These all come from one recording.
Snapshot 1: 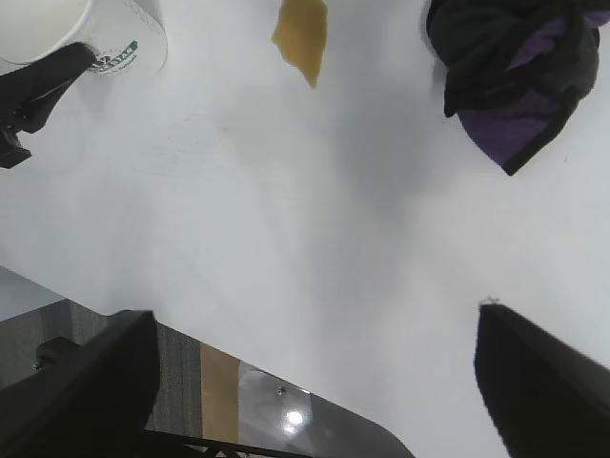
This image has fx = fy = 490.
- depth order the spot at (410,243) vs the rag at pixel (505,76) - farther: the spot at (410,243)
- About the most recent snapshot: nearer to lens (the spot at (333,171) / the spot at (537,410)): the spot at (537,410)
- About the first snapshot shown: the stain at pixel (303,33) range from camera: 36 cm
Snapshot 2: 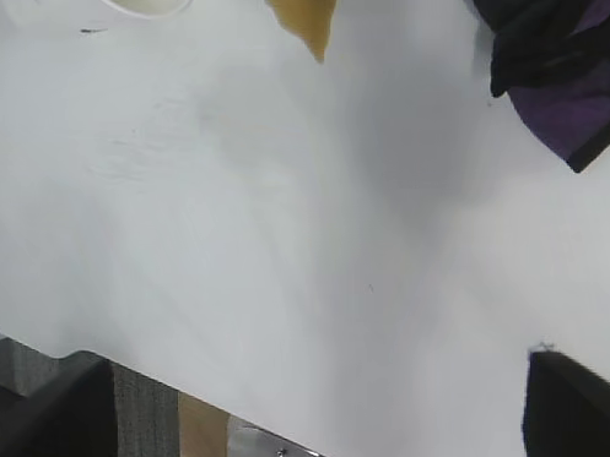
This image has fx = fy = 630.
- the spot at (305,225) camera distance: 38 cm
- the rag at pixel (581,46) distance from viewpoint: 24 cm
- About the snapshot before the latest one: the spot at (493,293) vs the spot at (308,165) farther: the spot at (308,165)
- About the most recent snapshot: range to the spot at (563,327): 31 cm
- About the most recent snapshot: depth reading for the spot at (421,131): 33 cm
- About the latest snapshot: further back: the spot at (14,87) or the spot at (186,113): the spot at (14,87)
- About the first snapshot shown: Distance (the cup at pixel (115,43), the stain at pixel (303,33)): 15 cm
